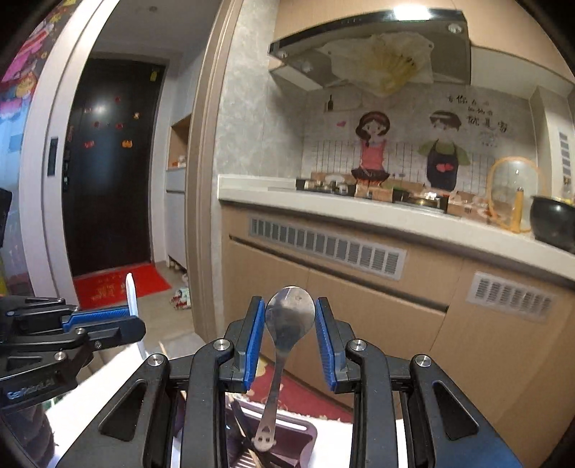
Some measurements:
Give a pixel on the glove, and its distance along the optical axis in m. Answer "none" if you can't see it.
none
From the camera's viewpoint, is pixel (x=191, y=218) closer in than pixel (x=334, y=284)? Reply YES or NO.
NO.
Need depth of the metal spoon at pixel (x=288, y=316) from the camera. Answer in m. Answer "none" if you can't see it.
0.131m.
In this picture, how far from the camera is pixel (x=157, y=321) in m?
1.215m.
